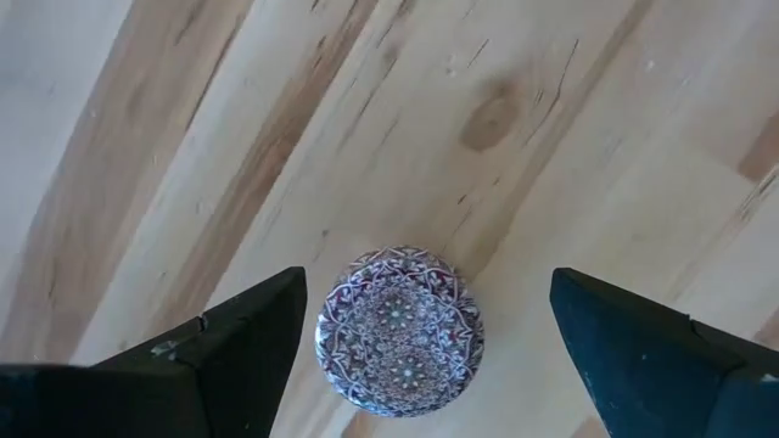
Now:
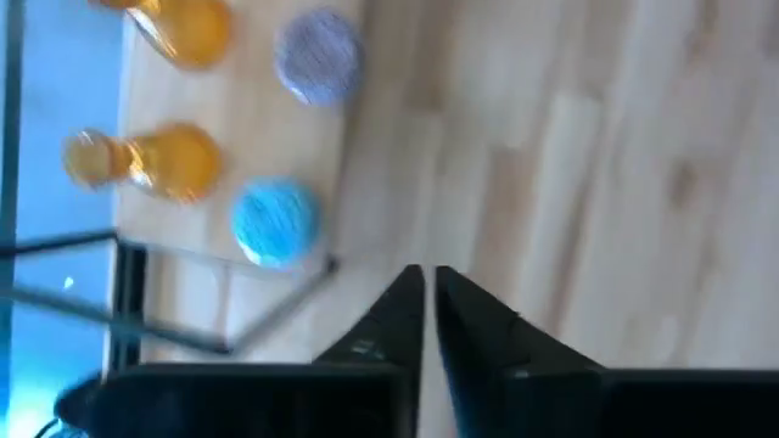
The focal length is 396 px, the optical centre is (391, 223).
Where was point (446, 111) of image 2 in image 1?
out of view
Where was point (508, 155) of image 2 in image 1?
out of view
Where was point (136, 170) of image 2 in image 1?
out of view
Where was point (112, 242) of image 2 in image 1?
out of view
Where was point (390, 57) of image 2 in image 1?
out of view
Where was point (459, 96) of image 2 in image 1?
out of view
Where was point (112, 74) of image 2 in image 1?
out of view
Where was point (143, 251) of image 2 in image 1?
out of view
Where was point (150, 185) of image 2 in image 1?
out of view
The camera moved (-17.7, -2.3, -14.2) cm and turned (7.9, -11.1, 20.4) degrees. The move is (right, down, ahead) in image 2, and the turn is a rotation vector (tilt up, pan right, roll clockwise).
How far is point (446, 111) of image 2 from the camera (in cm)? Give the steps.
Same point in image 1: out of view, so can't triangulate
Estimated depth ≈ 33.0 cm
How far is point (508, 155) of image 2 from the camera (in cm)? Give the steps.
Same point in image 1: out of view, so can't triangulate
Estimated depth ≈ 32.4 cm
